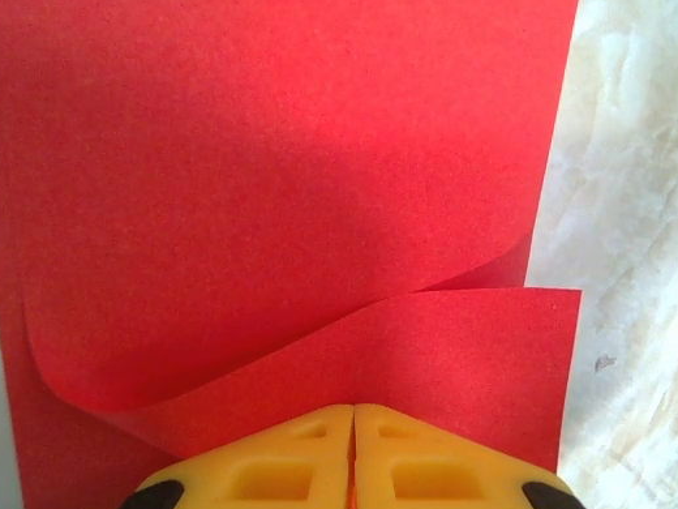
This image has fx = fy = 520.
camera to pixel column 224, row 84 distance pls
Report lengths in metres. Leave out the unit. 0.062
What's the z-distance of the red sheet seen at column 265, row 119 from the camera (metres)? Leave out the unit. 0.067
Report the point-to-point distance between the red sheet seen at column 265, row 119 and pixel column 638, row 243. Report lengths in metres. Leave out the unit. 0.127
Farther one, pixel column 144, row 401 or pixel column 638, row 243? pixel column 638, row 243
